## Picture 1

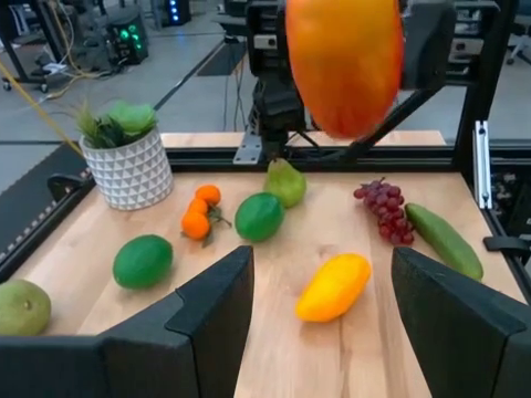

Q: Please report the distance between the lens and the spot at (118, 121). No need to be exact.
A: 601mm
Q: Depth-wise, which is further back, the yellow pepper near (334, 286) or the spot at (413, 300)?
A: the yellow pepper near (334, 286)
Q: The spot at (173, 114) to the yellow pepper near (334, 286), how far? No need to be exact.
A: 3105mm
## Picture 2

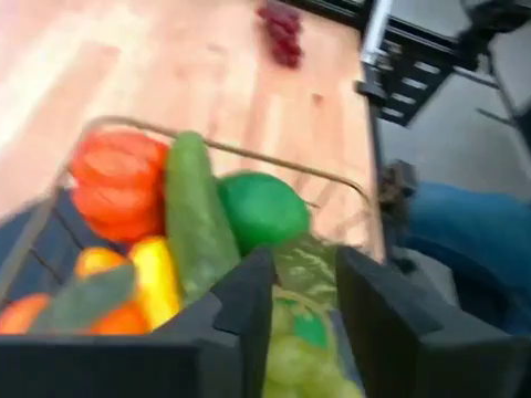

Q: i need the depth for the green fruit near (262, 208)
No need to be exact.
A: 249mm
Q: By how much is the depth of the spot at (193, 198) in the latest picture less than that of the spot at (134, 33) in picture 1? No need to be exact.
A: 4296mm
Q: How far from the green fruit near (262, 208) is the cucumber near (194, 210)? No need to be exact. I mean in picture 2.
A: 53mm
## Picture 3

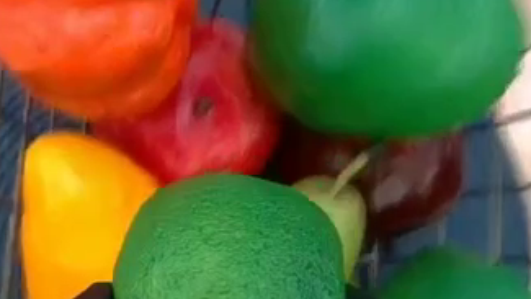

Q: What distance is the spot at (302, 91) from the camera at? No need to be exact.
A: 177mm
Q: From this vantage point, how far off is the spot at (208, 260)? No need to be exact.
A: 87mm
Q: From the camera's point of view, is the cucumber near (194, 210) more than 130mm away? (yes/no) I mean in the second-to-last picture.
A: yes
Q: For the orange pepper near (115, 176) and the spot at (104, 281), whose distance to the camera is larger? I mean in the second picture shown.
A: the orange pepper near (115, 176)
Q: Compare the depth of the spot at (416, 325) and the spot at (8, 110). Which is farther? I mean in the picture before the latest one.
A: the spot at (8, 110)
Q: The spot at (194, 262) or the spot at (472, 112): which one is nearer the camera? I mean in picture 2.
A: the spot at (194, 262)
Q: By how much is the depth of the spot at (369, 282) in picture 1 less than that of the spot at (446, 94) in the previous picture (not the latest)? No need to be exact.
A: 1959mm
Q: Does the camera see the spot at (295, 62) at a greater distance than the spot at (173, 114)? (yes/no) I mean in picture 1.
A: no
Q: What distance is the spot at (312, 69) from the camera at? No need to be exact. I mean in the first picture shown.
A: 178mm
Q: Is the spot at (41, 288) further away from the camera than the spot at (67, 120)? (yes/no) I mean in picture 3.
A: no
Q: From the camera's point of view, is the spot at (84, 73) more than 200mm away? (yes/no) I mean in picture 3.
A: no
